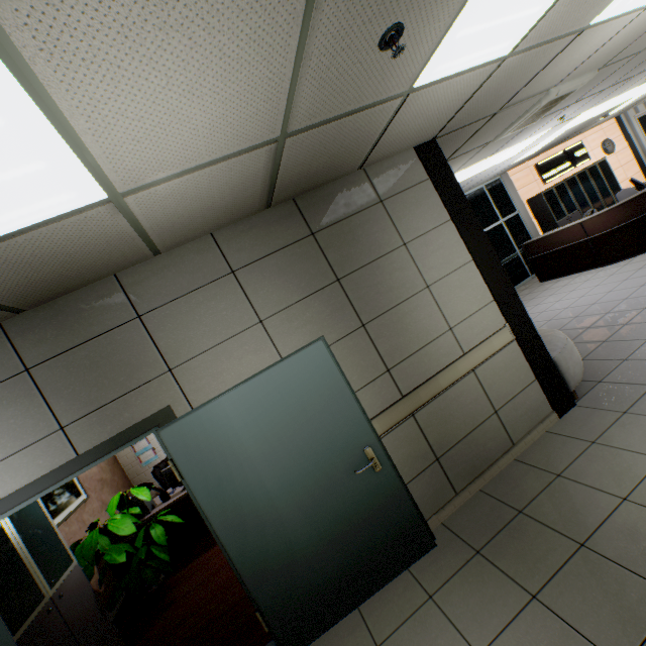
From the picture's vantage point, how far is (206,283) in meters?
2.72

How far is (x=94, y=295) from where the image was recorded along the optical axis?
249cm

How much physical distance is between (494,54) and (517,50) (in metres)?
0.34

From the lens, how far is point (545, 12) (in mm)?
2217

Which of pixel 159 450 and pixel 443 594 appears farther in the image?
pixel 159 450

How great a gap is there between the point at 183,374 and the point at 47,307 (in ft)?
3.56

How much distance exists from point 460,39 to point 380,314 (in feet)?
6.61

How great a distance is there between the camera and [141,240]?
2.25 meters

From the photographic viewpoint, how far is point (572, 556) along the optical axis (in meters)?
2.17

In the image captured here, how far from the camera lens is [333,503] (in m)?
2.62

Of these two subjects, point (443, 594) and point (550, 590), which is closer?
point (550, 590)

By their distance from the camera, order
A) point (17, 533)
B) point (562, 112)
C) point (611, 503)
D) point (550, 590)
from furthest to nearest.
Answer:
point (562, 112) > point (17, 533) > point (611, 503) > point (550, 590)

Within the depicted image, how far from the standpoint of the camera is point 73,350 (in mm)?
2418

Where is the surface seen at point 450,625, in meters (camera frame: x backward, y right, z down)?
(-2.16, 0.85, 2.02)

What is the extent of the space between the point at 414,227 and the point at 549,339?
2230mm

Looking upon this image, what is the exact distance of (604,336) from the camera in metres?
4.59

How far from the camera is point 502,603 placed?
83.7 inches

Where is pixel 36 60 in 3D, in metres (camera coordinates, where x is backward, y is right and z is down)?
(-0.94, -0.83, -0.76)

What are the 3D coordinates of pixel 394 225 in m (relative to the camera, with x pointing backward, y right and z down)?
(-3.24, 0.71, -0.98)

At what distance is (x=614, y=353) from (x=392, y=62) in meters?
4.40

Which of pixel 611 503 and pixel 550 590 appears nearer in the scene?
pixel 550 590

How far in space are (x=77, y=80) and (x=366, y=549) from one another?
330 cm

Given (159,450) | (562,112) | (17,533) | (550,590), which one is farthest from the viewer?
(159,450)
